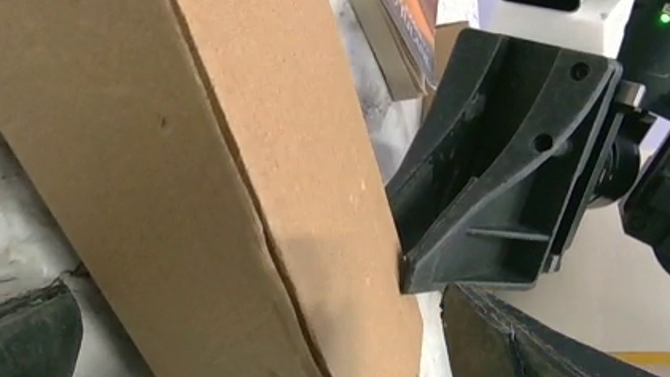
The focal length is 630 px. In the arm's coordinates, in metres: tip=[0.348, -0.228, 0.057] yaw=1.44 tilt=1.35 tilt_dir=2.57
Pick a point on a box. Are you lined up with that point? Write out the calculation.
Box: pixel (145, 40)
Going straight down, the gripper lands at: (260, 297)
Gap right in the picture: about -0.053 m
Gap up in the picture: about 0.040 m
Picture right, in the arm's axes = (cos(yaw), sin(yaw)) = (cos(1.44), sin(1.44)) = (0.130, 0.991)
Picture up, in the arm's axes = (-sin(yaw), cos(yaw)) = (-0.991, 0.130)
Move = gap right * picture right + gap up * picture up = -0.053 * (0.130, 0.991) + 0.040 * (-0.991, 0.130) = (-0.047, -0.047) m
Goal = tip + move = (0.348, -0.228) + (-0.047, -0.047) = (0.301, -0.275) m
Length of the move = sqrt((-0.047)^2 + (-0.047)^2) = 0.066 m
Lined up (within 0.02 m)? 0.066 >= 0.02, so no
